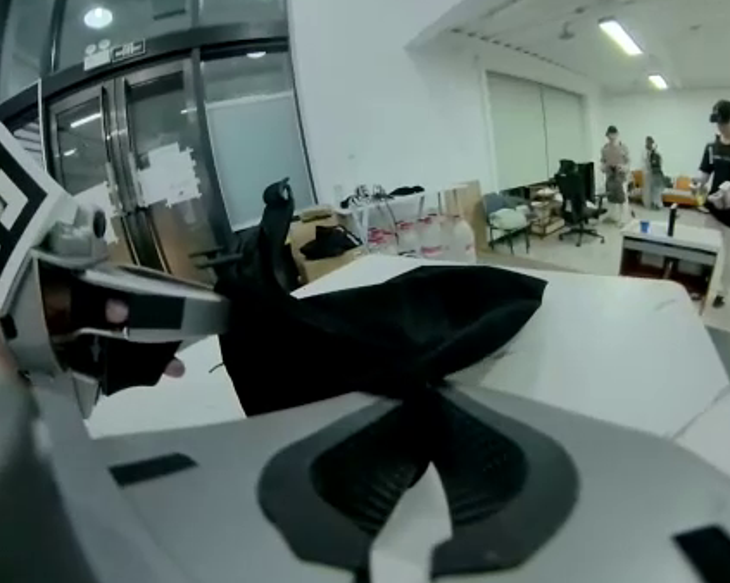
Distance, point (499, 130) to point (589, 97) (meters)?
2.79 m
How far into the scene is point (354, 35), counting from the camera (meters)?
1.83 m
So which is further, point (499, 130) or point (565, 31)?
point (499, 130)
